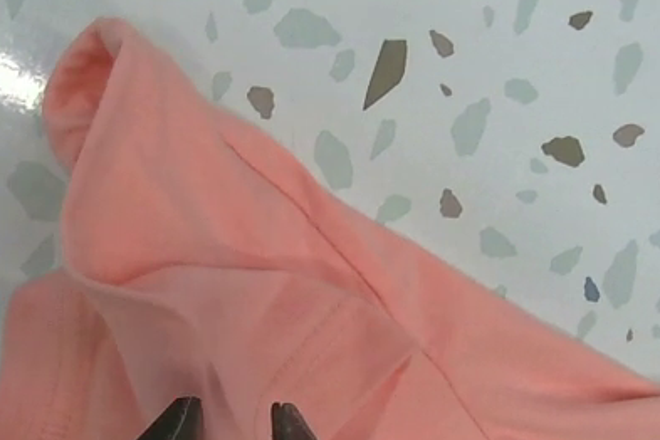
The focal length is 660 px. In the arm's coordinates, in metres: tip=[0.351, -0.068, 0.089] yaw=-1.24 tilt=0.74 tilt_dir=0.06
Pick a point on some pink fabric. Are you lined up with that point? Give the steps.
Pink fabric: pixel (220, 282)
Where the gripper would land, going straight down: (192, 353)
Gap right in the image ≈ 0.010 m
Gap up in the image ≈ 0.022 m
Image right, in the arm's axes = (cos(yaw), sin(yaw)) = (cos(-1.24), sin(-1.24)) = (0.325, -0.946)
Image up, in the arm's axes = (-sin(yaw), cos(yaw)) = (0.946, 0.325)
Move = gap right × image right + gap up × image up = 0.010 × (0.325, -0.946) + 0.022 × (0.946, 0.325) = (0.024, -0.002) m
New position = tip + move = (0.351, -0.068) + (0.024, -0.002) = (0.375, -0.070) m
Length of the move = √(0.024² + (-0.002)²) = 0.024 m
Lined up (within 0.02 m)? 0.024 ≥ 0.02, so no
